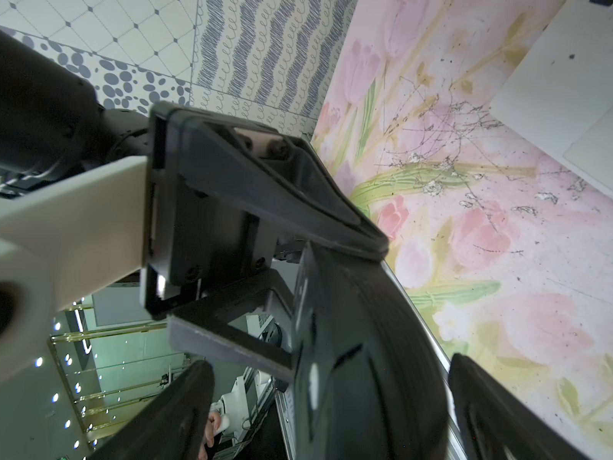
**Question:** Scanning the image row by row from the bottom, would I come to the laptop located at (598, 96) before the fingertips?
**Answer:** No.

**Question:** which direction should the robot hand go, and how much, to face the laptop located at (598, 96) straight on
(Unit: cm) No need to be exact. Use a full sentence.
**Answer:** Aligning the claw with the laptop located at (598, 96) in the gripper's frame takes 21 cm to the right and 8 cm up.

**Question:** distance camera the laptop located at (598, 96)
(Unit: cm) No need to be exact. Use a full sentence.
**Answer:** The estimated depth of the laptop located at (598, 96) from the camera is 20 cm.

